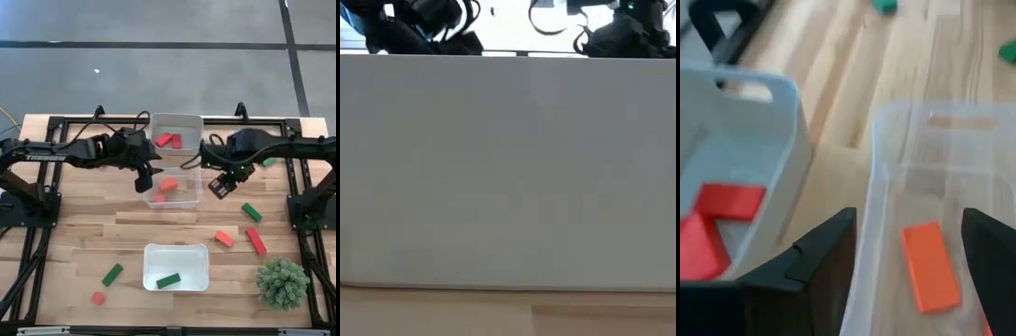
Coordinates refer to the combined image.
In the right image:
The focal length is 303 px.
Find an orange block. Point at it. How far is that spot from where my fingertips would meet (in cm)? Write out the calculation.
Where the fingertips would meet: pixel (915, 223), depth ≈ 11.0 cm
Orange block: pixel (929, 266), depth ≈ 21.5 cm
Ahead = object depth − fingertip depth = 21.5 − 11.0 = 10.5 cm
Right of the fingertips ≈ 2.0 cm
Down from the fingertips ≈ 4.9 cm
Total distance = √(ahead² + right² + down²) = √(10.5² + 2.0² + 4.9²) = 11.8 cm
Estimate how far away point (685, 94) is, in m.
0.284
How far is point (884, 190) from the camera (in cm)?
28.5
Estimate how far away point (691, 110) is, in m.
0.296
